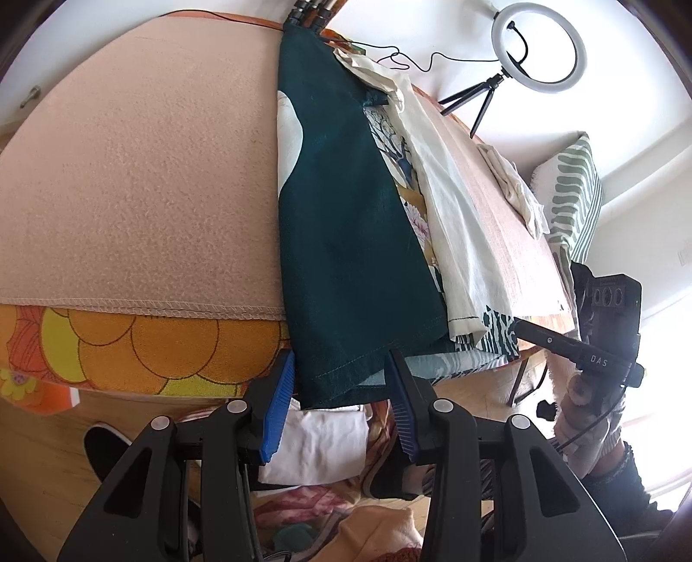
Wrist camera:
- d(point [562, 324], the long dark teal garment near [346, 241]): 60.8 cm
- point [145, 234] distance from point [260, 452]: 11.4 cm
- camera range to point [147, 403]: 8.9 cm
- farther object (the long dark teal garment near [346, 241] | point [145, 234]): The long dark teal garment near [346, 241]
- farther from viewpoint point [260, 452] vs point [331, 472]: Point [331, 472]
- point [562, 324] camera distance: 46.1 cm
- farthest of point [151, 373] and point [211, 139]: Point [211, 139]
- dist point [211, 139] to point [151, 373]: 14.9 cm
